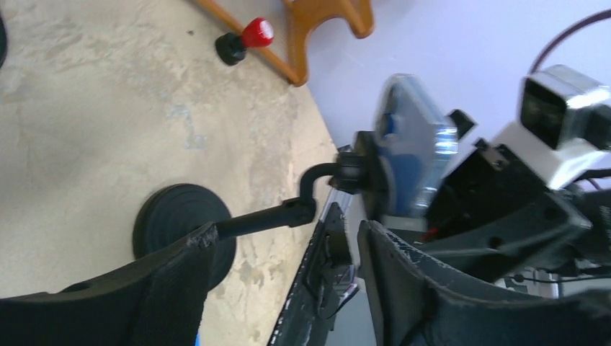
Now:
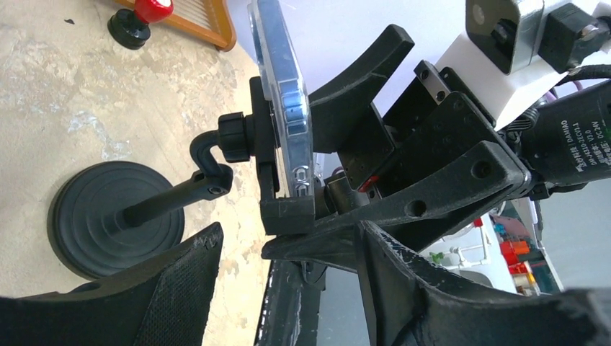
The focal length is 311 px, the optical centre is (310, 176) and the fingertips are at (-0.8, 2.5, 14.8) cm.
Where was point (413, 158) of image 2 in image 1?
[476, 210]
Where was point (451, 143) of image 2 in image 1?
[512, 197]
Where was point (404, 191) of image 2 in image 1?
[480, 229]
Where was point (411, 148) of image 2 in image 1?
[475, 202]
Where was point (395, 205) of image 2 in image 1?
[474, 239]
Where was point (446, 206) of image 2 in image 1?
[518, 242]
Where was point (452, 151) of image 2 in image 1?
[513, 204]
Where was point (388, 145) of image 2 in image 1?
[451, 201]
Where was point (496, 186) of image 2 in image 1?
[562, 225]
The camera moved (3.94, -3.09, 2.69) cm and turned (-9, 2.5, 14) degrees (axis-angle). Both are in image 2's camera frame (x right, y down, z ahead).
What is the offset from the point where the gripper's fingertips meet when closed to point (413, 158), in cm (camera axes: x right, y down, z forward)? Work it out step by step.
Match in image 1: (476, 210)
Lens distortion: small
Without the rotation = (476, 210) rotated by (9, -2.5, -14) degrees = (457, 122)
Shift in x = 457 − 413 = 44 px
Pixels from centre = 457 − 310 = 147 px
Depth = (focal length × move right − pixels from centre × move ahead) ÷ shift = (311 × 3.94 − 147 × 2.69) ÷ 44 = (1225.34 − 395.43) ÷ 44 = 829.91 ÷ 44 = 18.9 cm
Right of the camera = (x − centre x) × depth ÷ focal length = (413 − 310) × 18.9 ÷ 311 = 6.3 cm
Down from the camera = (y − centre y) × depth ÷ focal length = (158 − 176) × 18.9 ÷ 311 = -1.1 cm
Offset = (right, down, depth) − fingertips = (6.3, -1.1, 18.9) − (-0.8, 2.5, 14.8) = (7.1, -3.6, 4.1) cm
If I closed now, would that point be between the fingertips? no
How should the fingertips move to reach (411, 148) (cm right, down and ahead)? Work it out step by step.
Match in image 1: (475, 202)
Lens distortion: small
Without the rotation = (475, 202) rotated by (9, -2.5, -14) degrees = (455, 115)
Shift in x = 455 − 411 = 44 px
Pixels from centre = 455 − 310 = 145 px
Depth = (focal length × move right − pixels from centre × move ahead) ÷ shift = (311 × 3.94 − 145 × 2.69) ÷ 44 = (1225.34 − 390.05) ÷ 44 = 835.29 ÷ 44 = 19.0 cm
Right of the camera = (x − centre x) × depth ÷ focal length = (411 − 310) × 19.0 ÷ 311 = 6.2 cm
Down from the camera = (y − centre y) × depth ÷ focal length = (148 − 176) × 19.0 ÷ 311 = -1.7 cm
Offset = (right, down, depth) − fingertips = (6.2, -1.7, 19.0) − (-0.8, 2.5, 14.8) = (7.0, -4.2, 4.2) cm
If I closed now, would that point be between the fingertips? no
